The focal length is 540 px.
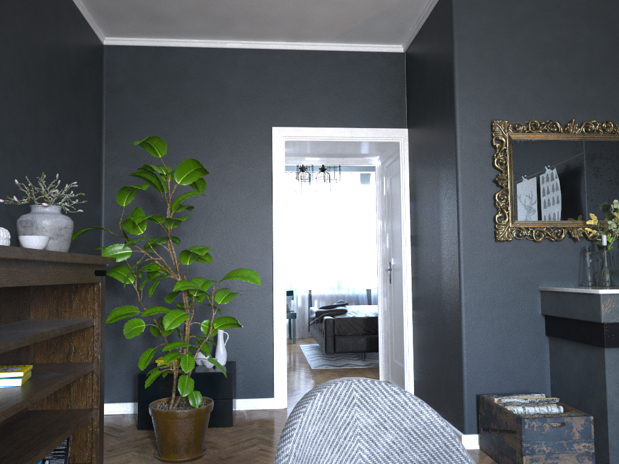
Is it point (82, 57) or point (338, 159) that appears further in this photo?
point (338, 159)

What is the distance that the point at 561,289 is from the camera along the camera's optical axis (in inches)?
122

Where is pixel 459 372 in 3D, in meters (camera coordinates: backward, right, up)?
(-3.36, 0.94, -0.83)

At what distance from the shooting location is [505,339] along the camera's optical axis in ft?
10.9

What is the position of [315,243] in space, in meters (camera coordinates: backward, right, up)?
(-8.98, 0.10, -0.05)

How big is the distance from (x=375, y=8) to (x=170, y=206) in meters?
2.08

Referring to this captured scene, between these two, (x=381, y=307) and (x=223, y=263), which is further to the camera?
(x=381, y=307)

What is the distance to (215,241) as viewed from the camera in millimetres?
4336

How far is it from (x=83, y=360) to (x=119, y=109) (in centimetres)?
229

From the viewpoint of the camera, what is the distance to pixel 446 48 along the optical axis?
3.55 m

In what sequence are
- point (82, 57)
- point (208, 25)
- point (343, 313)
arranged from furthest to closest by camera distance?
point (343, 313) → point (208, 25) → point (82, 57)

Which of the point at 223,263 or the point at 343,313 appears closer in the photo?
the point at 223,263

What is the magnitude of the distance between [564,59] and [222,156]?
2.58 m

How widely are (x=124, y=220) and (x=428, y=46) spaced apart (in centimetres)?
251

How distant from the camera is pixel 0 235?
2.11 meters

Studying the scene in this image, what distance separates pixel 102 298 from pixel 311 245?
6.25 m

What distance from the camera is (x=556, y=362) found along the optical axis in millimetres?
3268

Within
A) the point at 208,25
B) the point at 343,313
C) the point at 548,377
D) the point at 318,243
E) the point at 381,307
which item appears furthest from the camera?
the point at 318,243

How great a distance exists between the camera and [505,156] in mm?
3366

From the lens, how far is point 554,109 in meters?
3.45

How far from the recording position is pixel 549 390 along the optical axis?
333cm

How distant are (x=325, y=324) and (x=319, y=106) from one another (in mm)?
2646

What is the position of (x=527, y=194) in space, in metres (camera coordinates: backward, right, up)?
(-3.38, 1.37, 0.29)
